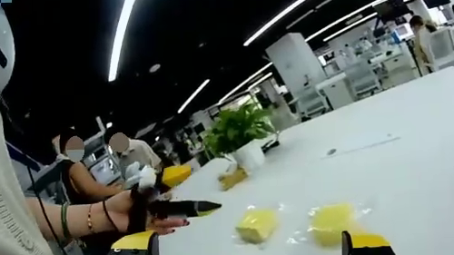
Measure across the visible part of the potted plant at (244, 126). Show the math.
Actual span ≈ 27.9 cm
Edge pixels: (231, 154), (255, 104)
Apparent span = √((255 − 231)² + (154 − 104)²) = 55 px
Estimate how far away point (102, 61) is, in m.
1.96
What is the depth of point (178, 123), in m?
5.52
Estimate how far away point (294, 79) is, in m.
5.37
